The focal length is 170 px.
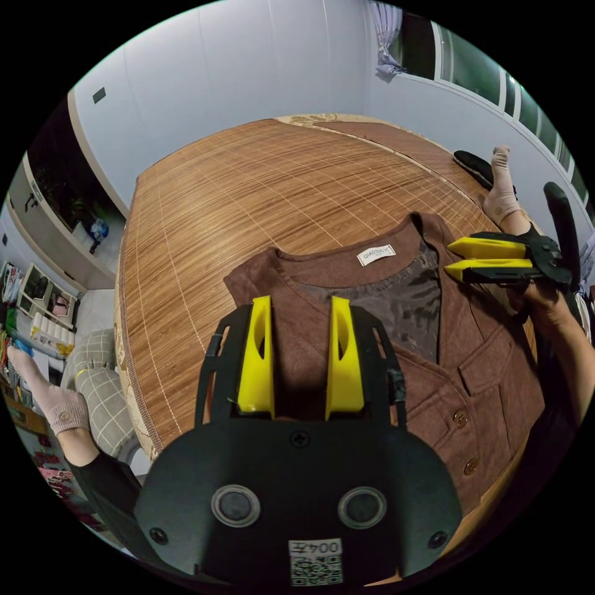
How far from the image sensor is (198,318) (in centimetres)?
19.2

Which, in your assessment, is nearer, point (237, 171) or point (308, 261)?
point (308, 261)

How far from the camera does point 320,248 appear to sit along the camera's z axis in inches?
9.27

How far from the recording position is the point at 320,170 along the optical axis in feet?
1.124

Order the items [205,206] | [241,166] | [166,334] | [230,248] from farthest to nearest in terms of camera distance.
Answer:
1. [241,166]
2. [205,206]
3. [230,248]
4. [166,334]

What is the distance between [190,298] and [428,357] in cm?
30.5

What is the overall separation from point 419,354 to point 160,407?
30.9cm

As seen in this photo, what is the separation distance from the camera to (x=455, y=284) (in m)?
0.201

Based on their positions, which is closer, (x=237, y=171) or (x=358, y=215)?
(x=358, y=215)

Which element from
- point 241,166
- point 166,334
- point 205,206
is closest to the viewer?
point 166,334

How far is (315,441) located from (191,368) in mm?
178

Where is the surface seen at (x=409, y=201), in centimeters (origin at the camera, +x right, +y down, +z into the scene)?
(23.3, -21.5, 29.0)

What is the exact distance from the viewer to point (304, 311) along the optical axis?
193mm

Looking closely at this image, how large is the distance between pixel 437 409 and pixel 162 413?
31.6 centimetres

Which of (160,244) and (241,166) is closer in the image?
(160,244)

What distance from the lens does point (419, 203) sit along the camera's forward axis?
288mm

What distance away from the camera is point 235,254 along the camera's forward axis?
23.4 centimetres

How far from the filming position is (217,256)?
23.4 centimetres

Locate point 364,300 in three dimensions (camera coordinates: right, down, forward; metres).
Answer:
(0.074, -0.001, 0.196)

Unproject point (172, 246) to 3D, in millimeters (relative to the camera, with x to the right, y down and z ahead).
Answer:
(-227, -99, 251)

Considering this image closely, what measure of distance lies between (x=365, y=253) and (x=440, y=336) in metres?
0.147

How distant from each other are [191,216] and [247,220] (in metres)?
0.136

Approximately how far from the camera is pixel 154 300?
20.5 centimetres
